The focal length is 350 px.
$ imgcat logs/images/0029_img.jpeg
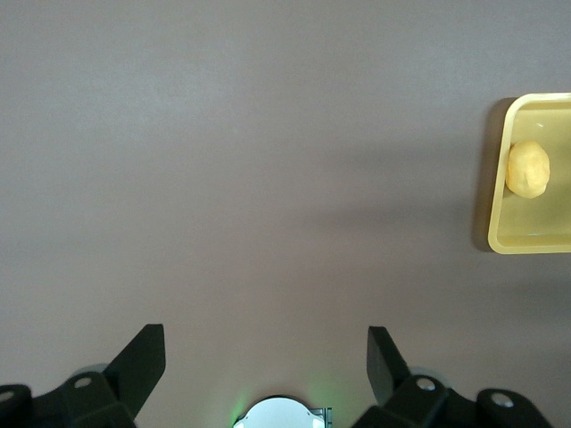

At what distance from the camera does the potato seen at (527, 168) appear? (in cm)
53.6 cm.
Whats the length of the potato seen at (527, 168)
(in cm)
9.1 cm.
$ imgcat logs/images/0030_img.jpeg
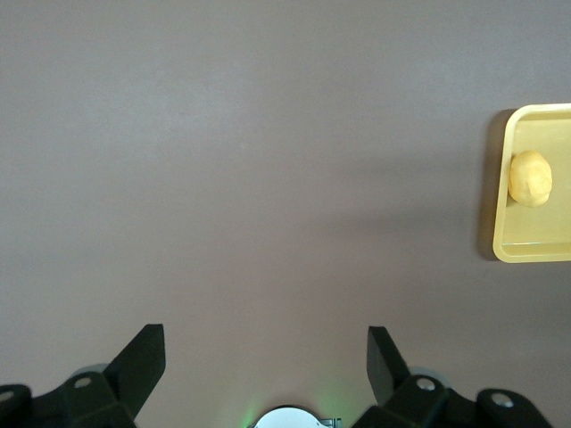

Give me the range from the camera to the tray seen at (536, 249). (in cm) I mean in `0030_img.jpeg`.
60.3 cm.
